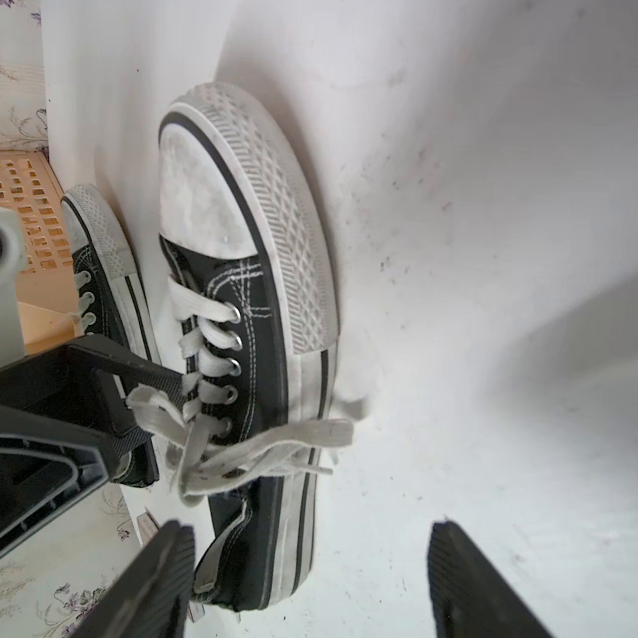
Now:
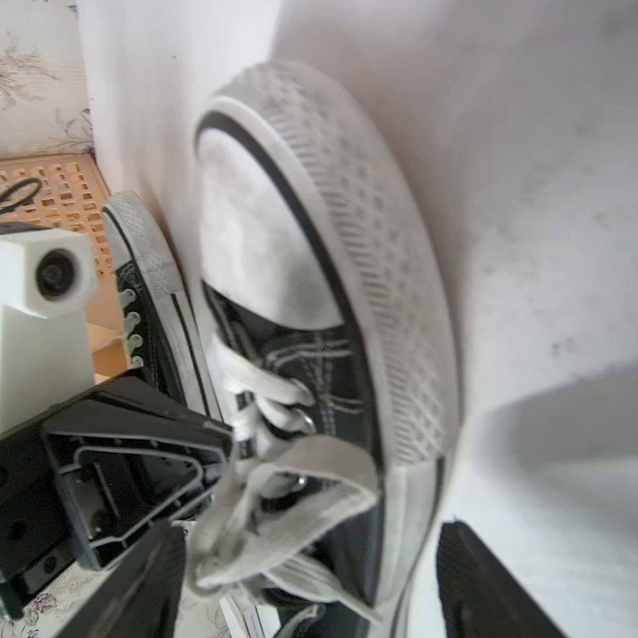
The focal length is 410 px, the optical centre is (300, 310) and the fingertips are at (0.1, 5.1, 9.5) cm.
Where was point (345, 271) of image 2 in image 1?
[258, 216]
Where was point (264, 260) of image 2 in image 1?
[206, 213]
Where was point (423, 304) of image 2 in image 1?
[308, 239]
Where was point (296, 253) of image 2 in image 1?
[227, 206]
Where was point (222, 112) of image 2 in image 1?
[180, 113]
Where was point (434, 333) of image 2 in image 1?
[315, 260]
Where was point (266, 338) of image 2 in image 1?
[206, 276]
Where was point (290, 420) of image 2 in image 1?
[223, 338]
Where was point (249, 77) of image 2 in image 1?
[198, 91]
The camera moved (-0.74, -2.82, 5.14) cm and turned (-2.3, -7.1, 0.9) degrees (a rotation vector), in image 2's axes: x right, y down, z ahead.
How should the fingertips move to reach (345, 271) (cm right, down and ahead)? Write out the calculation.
Same point in image 1: (258, 216)
Lens distortion: small
Corrected for the turn = (258, 216) rotated by (2.3, 7.1, -0.9) degrees = (307, 199)
Disparity in y = 199 - 271 = -72 px
Pixels from centre = 199 - 310 = -111 px
Depth = (focal length * move down - pixels from centre * move ahead) / disparity = (410 * (-2.82) - (-111) * 5.14) / (-72) = (-1156.2 - (-570.54)) / (-72) = -585.66 / (-72) = 8.1 cm
Right of the camera = (x - centre x) * depth / focal length = (345 - 300) * 8.1 / 410 = 0.9 cm
Down from the camera = (y - centre y) * depth / focal length = (271 - 310) * 8.1 / 410 = -0.8 cm
Offset = (right, down, depth) - fingertips = (0.9, -0.8, 8.1) - (0.1, 5.1, 9.5) = (0.8, -5.9, -1.4) cm
Is that point where the fingertips would close? no
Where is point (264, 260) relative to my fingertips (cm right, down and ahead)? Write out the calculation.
Same point in image 1: (206, 213)
Lens distortion: small
Corrected for the turn = (206, 213) rotated by (2.3, 7.1, -0.9) degrees = (256, 199)
Disparity in y = 199 - 260 = -61 px
Pixels from centre = 199 - 310 = -111 px
Depth = (focal length * move down - pixels from centre * move ahead) / disparity = (410 * (-2.82) - (-111) * 5.14) / (-61) = (-1156.2 - (-570.54)) / (-61) = -585.66 / (-61) = 9.6 cm
Right of the camera = (x - centre x) * depth / focal length = (264 - 300) * 9.6 / 410 = -0.8 cm
Down from the camera = (y - centre y) * depth / focal length = (260 - 310) * 9.6 / 410 = -1.2 cm
Offset = (right, down, depth) - fingertips = (-0.8, -1.2, 9.6) - (0.1, 5.1, 9.5) = (-0.9, -6.3, 0.1) cm
Is that point where the fingertips would close? no
